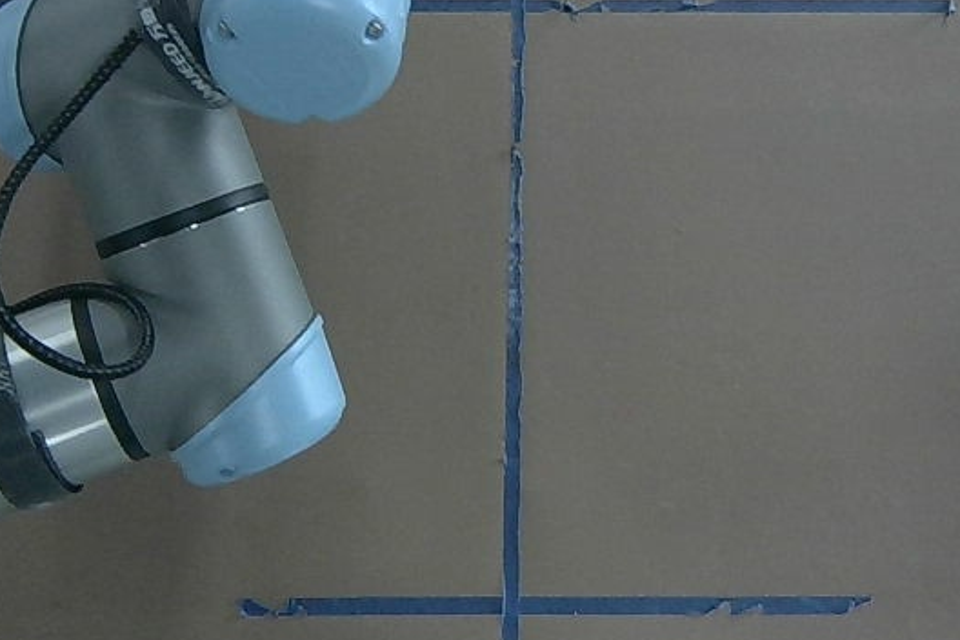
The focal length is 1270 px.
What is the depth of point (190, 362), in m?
0.51
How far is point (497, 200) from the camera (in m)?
0.85
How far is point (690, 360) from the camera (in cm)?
81.0
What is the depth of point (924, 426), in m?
0.80
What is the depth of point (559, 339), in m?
0.81
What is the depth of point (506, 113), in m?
0.86
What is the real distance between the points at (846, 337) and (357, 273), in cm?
31.9
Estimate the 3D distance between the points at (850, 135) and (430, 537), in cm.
38.1
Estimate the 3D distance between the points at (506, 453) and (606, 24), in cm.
30.3
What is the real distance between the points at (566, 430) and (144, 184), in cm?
36.6
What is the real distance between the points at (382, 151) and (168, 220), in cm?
34.5
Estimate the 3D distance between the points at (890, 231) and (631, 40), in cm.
21.8
